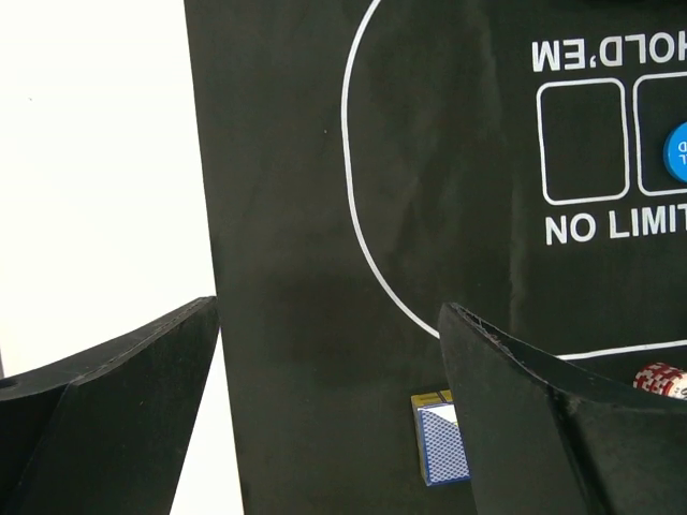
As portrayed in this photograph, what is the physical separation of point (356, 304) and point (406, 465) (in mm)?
140

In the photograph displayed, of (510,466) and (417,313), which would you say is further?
(417,313)

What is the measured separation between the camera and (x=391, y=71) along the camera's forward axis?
0.316 metres

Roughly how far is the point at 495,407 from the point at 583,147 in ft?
1.011

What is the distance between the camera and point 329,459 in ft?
1.107

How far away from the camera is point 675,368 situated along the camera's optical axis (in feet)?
1.089

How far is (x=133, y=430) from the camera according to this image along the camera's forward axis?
0.093 metres

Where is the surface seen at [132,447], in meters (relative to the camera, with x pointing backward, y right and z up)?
(-0.092, -0.046, -0.041)

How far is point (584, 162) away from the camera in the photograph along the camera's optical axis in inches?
12.99

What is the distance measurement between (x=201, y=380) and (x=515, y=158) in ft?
0.947

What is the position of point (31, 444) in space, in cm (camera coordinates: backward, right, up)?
(-6.3, -4.7, -2.8)

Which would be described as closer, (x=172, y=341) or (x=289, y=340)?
(x=172, y=341)

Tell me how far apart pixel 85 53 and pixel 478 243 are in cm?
32.4

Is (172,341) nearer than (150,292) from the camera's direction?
Yes

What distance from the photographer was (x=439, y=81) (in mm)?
318

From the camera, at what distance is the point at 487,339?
0.335ft

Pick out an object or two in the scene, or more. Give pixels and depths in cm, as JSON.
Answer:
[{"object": "deck", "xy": [440, 444], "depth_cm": 32.0}]

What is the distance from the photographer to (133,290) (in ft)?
1.040
